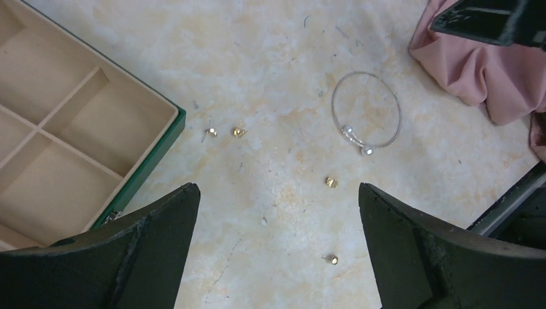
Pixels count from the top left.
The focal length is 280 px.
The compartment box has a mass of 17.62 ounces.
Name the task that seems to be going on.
Sorting small jewellery into a compartment box.
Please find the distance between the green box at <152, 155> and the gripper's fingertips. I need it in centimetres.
12.8
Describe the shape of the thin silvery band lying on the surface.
It is a rounded loop.
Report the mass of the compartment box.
The compartment box has a mass of 17.62 ounces.
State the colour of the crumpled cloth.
The crumpled cloth is dusty pink.
